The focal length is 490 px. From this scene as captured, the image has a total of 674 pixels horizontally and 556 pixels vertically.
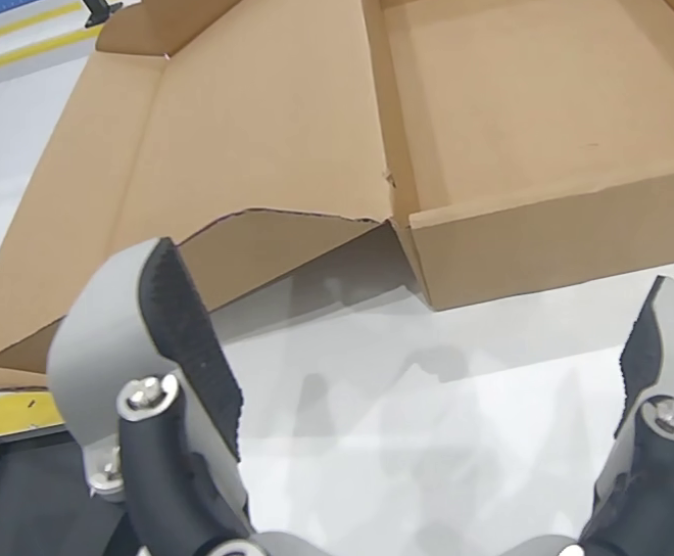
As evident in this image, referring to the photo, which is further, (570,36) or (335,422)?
(570,36)

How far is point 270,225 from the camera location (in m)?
0.174

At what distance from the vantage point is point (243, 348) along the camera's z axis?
0.817 ft

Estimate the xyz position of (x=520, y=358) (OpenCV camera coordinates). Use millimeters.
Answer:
(79, 35, 205)

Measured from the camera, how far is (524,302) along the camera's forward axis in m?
0.218

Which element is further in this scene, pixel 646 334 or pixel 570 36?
pixel 570 36

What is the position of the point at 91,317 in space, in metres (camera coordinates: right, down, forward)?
(-0.046, 0.007, 0.098)

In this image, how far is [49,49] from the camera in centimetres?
194.8

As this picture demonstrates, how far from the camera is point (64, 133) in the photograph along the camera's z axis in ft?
1.211

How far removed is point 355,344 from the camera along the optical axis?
232 millimetres

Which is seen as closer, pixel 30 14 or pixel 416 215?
pixel 416 215

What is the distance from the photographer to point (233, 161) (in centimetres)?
26.4

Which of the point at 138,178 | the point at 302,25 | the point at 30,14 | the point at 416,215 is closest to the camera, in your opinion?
the point at 416,215

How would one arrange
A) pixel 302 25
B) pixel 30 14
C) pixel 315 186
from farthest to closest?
pixel 30 14 > pixel 302 25 > pixel 315 186

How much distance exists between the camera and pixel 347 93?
0.748ft

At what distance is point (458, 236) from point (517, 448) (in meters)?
0.087

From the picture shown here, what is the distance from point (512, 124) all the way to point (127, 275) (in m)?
0.249

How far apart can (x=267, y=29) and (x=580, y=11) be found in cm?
22.3

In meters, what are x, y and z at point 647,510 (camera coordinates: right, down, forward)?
(0.045, 0.034, 0.066)

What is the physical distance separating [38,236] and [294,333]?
17.2 cm

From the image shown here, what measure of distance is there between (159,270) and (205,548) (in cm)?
5.5

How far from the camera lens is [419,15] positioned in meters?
0.368

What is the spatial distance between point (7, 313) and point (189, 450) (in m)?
0.226
